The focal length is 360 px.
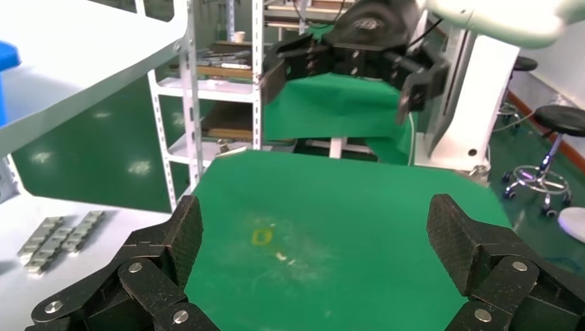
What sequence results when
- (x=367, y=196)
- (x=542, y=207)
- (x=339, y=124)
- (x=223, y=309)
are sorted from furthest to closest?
(x=542, y=207) → (x=339, y=124) → (x=367, y=196) → (x=223, y=309)

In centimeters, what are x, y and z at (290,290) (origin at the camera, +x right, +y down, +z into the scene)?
(-0.4, 17.9, 50.4)

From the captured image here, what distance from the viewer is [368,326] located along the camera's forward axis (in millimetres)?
460

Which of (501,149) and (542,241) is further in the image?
(501,149)

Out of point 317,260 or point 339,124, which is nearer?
point 317,260

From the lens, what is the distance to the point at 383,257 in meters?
0.571

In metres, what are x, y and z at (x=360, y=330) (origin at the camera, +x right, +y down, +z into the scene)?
(0.089, 0.214, 0.454)

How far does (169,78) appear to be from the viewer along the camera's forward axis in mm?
1707

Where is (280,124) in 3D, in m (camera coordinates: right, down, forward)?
(-0.049, -0.170, 1.520)

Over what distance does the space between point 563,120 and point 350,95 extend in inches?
55.55

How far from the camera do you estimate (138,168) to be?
2225mm

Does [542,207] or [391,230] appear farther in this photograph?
[542,207]

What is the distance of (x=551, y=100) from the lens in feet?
9.353

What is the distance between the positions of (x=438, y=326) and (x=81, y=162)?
234.2 centimetres

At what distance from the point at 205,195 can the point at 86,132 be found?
7.571 feet

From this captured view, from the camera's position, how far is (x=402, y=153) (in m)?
1.533

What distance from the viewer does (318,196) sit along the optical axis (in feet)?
2.304

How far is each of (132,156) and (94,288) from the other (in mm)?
2447

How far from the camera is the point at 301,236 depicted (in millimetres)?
600

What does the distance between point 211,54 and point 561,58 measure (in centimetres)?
266.5

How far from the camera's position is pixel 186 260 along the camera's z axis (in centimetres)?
13.1

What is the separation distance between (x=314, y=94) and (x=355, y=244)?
936mm

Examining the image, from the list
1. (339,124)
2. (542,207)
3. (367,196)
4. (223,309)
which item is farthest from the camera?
(542,207)
